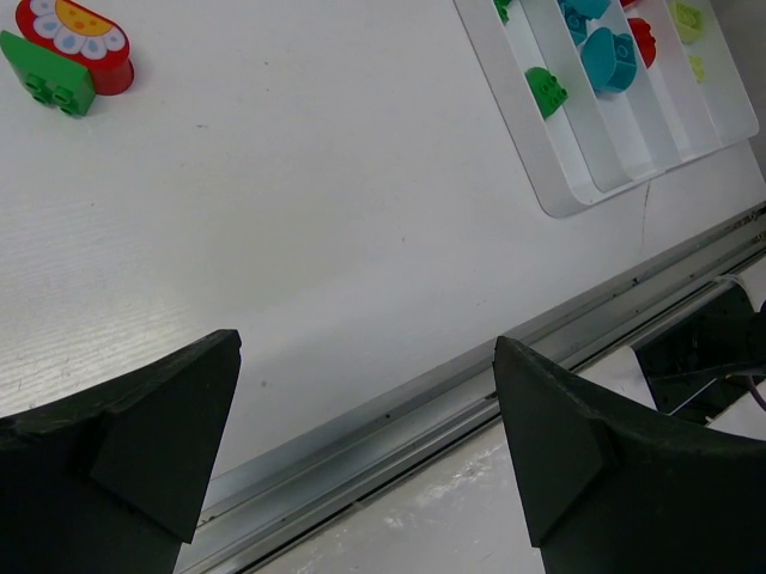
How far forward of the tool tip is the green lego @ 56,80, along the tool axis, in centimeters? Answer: 19.7 centimeters
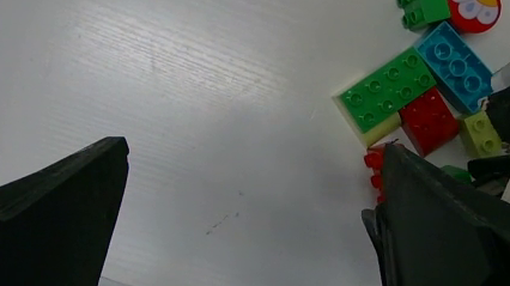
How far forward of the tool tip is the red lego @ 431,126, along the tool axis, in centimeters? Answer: 11.9 centimeters
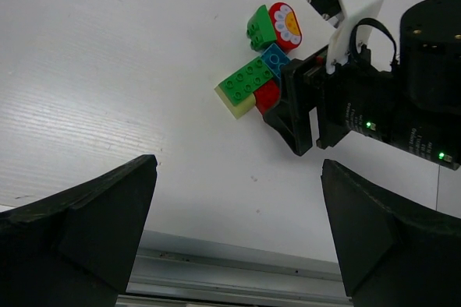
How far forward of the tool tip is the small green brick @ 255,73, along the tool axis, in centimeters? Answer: 20.5 centimeters
